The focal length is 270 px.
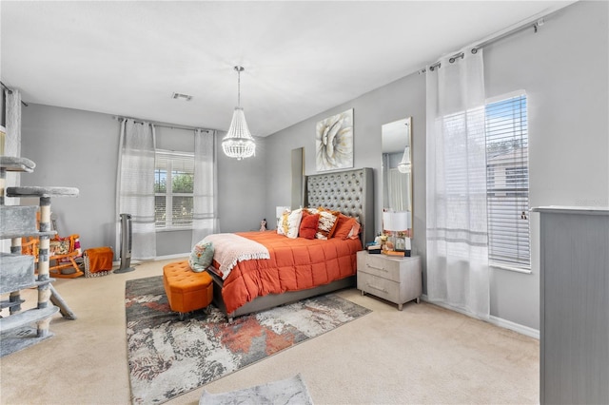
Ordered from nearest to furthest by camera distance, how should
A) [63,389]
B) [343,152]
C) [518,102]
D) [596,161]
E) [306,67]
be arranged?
[63,389] → [596,161] → [518,102] → [306,67] → [343,152]

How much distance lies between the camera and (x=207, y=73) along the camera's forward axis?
3209 mm

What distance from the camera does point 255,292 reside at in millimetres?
2654

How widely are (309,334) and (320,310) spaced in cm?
52

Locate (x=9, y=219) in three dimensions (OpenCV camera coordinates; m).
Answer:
(-1.88, 0.11, 1.69)

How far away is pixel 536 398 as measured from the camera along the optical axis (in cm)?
157

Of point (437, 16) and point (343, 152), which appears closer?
point (437, 16)

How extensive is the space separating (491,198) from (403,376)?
185 centimetres

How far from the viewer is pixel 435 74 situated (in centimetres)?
295

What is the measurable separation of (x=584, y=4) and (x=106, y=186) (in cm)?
640

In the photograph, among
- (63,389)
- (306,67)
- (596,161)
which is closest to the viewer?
(63,389)

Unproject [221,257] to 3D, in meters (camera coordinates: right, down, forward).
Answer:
(-0.90, 0.59, 2.88)

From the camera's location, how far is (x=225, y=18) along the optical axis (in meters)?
2.23

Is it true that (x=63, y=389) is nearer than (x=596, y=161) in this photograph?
Yes

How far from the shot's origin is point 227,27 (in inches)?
92.3

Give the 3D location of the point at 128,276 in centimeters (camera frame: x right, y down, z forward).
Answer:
(-275, 115, 417)

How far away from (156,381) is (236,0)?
276cm

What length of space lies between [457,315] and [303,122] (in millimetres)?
3984

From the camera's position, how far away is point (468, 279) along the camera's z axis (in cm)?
269

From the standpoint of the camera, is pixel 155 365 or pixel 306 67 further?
pixel 306 67

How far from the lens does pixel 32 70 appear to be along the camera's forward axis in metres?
3.13

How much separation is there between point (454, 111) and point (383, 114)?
1014 mm

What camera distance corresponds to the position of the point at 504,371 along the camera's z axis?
1.83 meters
